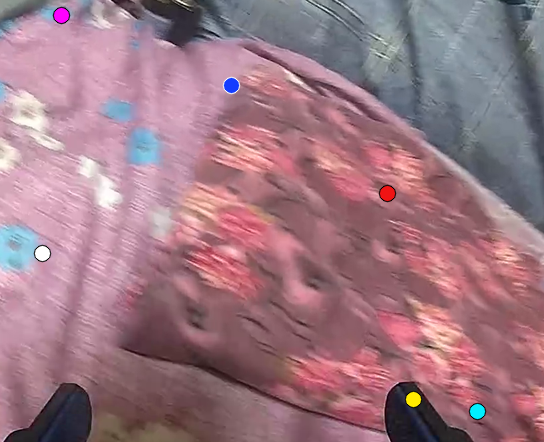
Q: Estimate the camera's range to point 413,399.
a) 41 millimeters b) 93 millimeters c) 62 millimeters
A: b) 93 millimeters
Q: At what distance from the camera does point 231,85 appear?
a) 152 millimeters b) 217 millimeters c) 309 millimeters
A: c) 309 millimeters
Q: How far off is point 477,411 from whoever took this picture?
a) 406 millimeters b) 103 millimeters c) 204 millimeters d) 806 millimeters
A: c) 204 millimeters
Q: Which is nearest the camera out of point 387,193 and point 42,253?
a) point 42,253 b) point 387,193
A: a) point 42,253
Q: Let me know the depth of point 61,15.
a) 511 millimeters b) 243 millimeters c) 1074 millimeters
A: b) 243 millimeters
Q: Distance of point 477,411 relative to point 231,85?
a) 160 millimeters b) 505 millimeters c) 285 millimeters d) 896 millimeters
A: c) 285 millimeters
